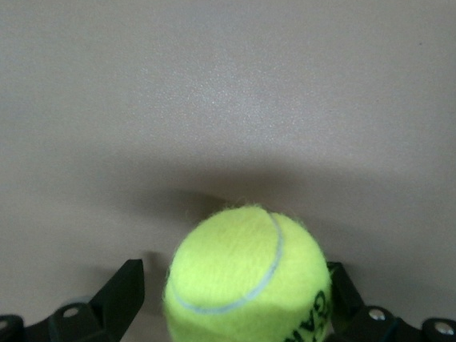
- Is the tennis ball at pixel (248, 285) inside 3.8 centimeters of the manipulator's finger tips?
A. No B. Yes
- A.
